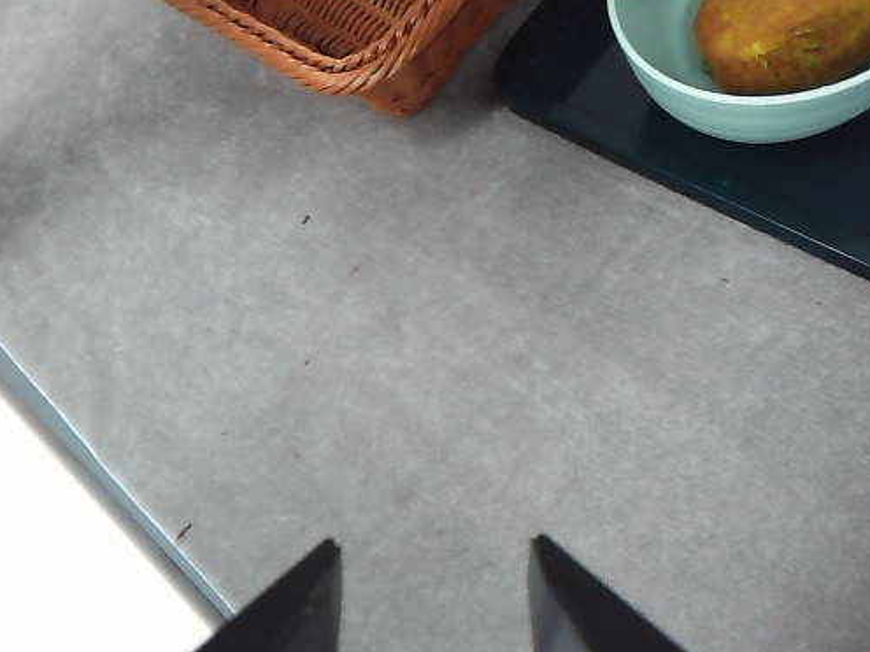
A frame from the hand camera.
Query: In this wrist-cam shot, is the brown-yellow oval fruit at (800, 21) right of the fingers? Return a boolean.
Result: true
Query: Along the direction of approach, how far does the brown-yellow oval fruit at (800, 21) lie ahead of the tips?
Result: Something like 214 millimeters.
